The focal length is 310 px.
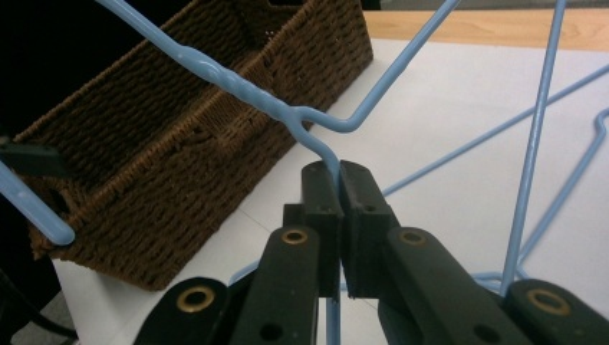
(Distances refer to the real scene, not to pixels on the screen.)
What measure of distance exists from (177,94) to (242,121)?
256mm

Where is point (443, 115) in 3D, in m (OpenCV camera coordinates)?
(0.135, -0.055, 0.303)

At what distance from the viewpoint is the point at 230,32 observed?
0.518m

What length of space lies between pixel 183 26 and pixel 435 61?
363 mm

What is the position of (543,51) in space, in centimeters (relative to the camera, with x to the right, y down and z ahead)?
(23.4, -11.8, 30.2)

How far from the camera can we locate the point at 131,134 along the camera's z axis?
47.6 centimetres

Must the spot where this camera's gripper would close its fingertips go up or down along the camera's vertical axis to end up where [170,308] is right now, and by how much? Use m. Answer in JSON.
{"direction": "down", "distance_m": 0.017}

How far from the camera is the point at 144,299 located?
0.309 m

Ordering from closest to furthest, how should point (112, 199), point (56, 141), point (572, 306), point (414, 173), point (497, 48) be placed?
point (572, 306), point (112, 199), point (414, 173), point (497, 48), point (56, 141)

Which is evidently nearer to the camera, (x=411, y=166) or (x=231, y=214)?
(x=411, y=166)

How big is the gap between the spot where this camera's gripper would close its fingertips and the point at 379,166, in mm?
195

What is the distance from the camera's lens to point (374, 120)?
1.102 feet

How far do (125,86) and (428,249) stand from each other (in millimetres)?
493

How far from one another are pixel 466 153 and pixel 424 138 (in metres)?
0.040

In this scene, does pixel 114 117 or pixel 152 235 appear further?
pixel 114 117

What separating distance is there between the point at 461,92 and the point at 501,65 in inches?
1.98

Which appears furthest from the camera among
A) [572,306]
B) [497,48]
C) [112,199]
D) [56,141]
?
[56,141]

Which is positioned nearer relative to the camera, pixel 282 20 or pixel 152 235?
pixel 152 235

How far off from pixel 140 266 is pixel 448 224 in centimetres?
26.8

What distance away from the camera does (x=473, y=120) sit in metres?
0.286

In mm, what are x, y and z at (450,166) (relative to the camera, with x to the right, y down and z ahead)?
(126, -5, 267)

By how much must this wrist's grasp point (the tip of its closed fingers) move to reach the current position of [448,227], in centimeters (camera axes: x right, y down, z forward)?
(10.1, 3.6, 12.4)

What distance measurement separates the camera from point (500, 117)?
0.276 m

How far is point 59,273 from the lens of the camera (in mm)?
379

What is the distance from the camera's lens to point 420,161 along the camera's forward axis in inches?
11.10

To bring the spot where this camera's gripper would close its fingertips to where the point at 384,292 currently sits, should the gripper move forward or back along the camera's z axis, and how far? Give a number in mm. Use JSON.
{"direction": "back", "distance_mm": 36}

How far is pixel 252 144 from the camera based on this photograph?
1.059ft
